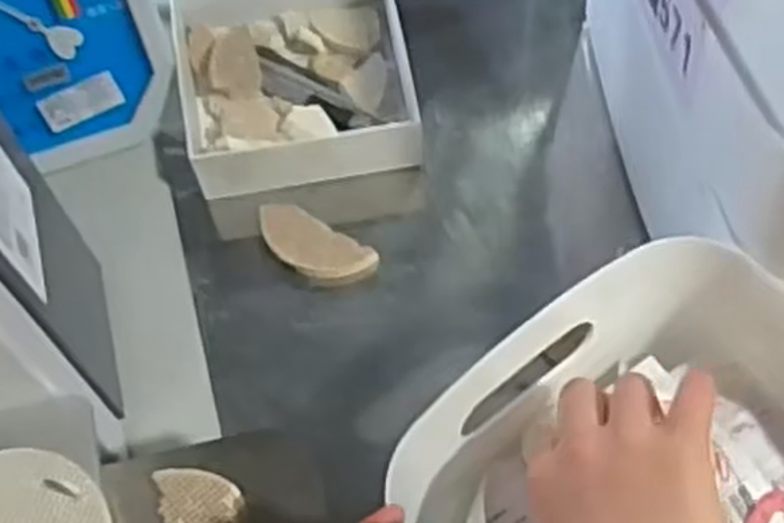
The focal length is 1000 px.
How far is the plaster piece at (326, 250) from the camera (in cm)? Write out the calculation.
Edge pixels: (258, 208), (375, 273)
True span ≈ 7.7 cm
Span in the image = √((375 - 258)² + (273 - 208)²) = 134 px
Depth = focal length × true span / span in the image = 1000 × 7.7 / 134 = 57.5 cm
